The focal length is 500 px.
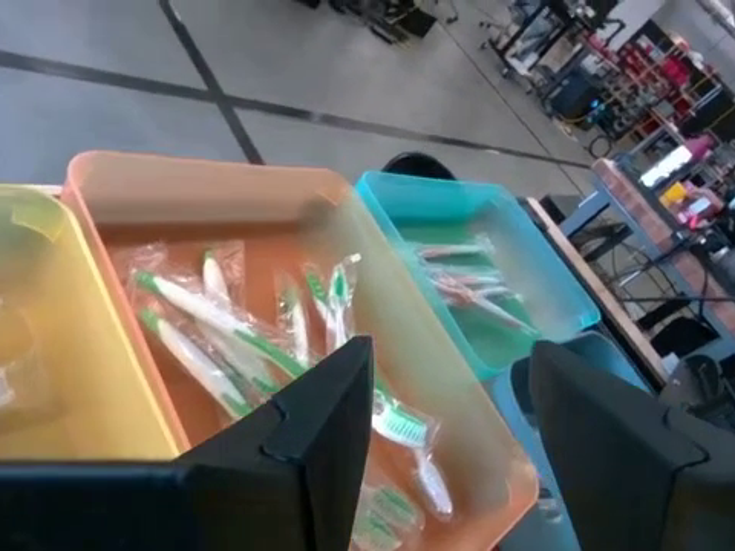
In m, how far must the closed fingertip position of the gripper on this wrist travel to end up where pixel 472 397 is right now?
0.218

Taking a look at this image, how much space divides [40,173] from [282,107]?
1.197 meters

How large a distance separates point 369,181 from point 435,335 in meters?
0.141

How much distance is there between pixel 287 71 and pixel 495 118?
2.518m

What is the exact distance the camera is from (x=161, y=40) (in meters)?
2.070

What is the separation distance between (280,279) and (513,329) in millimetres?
260

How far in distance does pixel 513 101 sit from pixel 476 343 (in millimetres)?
5149

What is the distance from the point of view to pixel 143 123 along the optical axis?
169.4 cm

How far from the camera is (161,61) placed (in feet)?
6.485

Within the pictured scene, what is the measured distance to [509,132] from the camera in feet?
14.649

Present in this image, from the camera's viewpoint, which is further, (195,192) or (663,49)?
(663,49)

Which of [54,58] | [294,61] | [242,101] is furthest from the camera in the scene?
[294,61]

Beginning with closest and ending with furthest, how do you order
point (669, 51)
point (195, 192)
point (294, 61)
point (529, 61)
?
point (195, 192) < point (294, 61) < point (669, 51) < point (529, 61)

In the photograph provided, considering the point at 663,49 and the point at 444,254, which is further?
the point at 663,49

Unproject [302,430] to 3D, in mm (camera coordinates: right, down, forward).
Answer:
(-8, 20, 65)

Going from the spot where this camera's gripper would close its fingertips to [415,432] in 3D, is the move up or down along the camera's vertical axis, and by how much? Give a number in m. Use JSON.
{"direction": "down", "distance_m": 0.072}

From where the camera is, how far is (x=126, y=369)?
7.66 inches

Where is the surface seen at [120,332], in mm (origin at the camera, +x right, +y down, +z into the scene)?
(-94, 22, 196)

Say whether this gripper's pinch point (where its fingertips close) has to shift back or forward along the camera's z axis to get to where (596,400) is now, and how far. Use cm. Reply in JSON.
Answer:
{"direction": "back", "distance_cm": 3.6}

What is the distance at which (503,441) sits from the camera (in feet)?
0.986

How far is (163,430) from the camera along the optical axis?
18.3 cm

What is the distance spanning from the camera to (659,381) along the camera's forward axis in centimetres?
62.5

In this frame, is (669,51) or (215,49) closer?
(215,49)

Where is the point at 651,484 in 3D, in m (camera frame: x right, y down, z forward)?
(0.035, 0.026, 0.058)

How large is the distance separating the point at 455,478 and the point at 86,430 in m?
0.213

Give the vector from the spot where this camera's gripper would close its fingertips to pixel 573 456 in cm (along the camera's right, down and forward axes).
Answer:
(1.6, 1.0, -2.9)

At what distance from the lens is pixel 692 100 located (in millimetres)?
4841
